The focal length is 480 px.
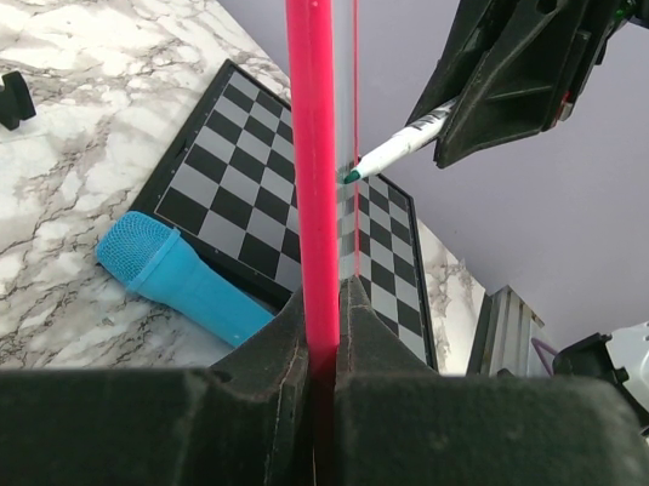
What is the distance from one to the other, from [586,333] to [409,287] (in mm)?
383

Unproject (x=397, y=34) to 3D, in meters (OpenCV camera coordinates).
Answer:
(0.107, -0.306, 0.680)

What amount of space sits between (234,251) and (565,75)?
0.265 meters

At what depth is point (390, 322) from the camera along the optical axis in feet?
1.528

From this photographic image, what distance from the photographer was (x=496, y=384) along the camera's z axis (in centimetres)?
3.3

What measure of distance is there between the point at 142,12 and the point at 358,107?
330mm

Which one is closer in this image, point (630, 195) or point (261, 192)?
point (261, 192)

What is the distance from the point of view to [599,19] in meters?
0.208

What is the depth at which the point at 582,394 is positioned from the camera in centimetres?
3.3

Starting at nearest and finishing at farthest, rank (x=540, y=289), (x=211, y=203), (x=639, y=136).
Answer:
(x=211, y=203) < (x=639, y=136) < (x=540, y=289)

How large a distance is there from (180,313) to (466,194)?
0.513m

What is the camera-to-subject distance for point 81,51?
44.5 centimetres

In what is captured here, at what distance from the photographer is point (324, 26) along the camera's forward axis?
6.5 centimetres

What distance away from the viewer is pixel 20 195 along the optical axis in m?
0.317

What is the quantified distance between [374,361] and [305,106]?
44 millimetres

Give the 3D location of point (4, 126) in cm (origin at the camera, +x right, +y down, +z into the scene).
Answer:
(-22.4, -8.2, 34.1)

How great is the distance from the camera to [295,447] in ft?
0.216

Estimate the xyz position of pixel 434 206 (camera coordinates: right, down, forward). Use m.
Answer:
(0.177, -0.058, 0.749)

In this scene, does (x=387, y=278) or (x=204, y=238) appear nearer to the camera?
(x=204, y=238)

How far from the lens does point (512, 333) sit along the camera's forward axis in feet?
2.191

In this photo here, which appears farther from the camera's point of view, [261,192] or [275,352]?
[261,192]

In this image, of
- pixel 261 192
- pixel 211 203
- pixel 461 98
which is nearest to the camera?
pixel 461 98

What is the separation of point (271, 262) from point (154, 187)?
11.0cm
